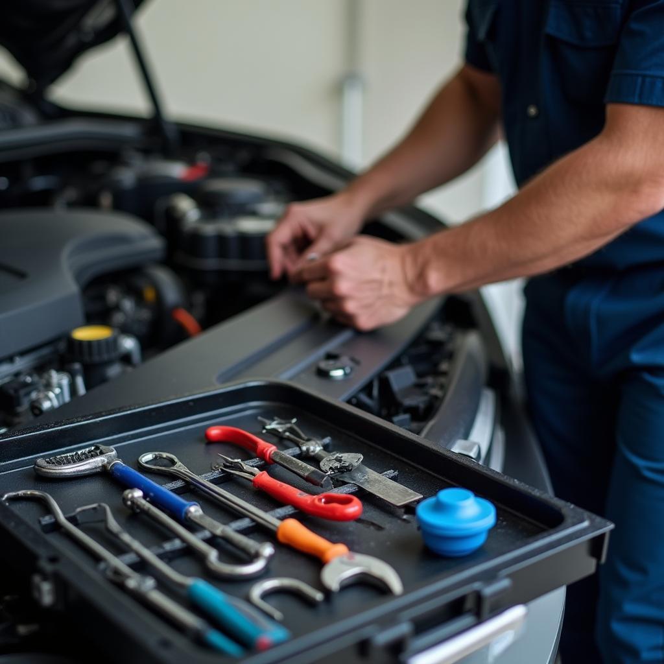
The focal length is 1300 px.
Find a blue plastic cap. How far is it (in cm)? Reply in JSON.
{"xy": [455, 521], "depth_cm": 103.6}
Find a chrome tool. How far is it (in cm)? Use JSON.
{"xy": [292, 533], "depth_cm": 107.3}
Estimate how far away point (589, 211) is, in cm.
148.1
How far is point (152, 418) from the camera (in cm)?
129.6
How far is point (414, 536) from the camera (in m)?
1.097
